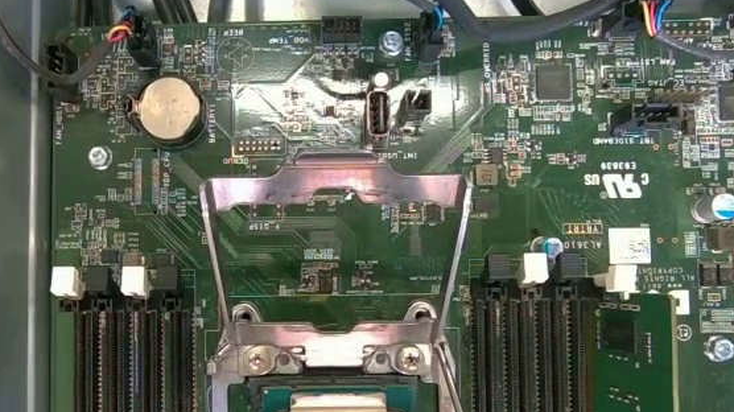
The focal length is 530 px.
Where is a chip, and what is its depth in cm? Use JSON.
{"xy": [552, 75], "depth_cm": 16.7}
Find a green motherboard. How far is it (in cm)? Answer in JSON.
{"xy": [590, 136], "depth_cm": 16.6}
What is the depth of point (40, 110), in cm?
16.5
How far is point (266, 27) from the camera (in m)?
0.170
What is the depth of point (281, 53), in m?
0.169
